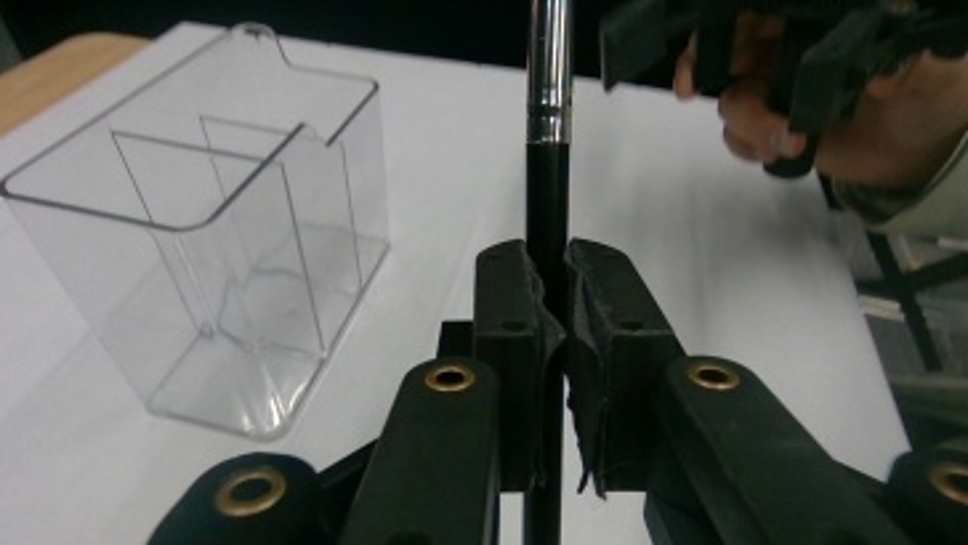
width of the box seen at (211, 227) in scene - 0.130 m
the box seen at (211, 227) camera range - 0.150 m
